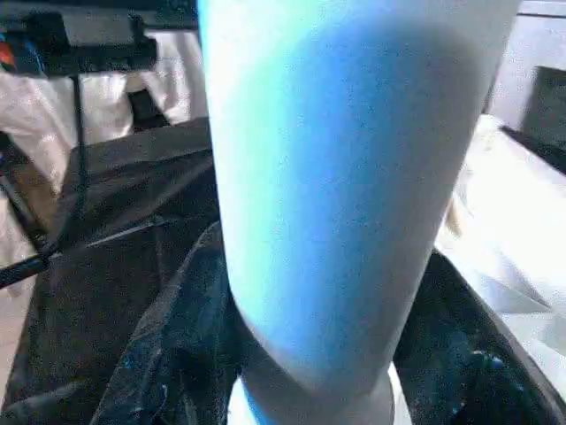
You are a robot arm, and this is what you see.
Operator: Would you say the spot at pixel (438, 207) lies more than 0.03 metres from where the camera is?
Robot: Yes.
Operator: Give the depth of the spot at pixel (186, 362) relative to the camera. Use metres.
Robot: That's 0.061 metres.
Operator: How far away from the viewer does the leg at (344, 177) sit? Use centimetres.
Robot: 5.1 centimetres from the camera.
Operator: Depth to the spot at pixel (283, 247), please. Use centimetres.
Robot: That's 5.9 centimetres.
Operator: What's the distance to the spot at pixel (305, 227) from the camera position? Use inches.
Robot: Around 2.2 inches.
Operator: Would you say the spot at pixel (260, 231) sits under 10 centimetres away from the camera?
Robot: Yes.
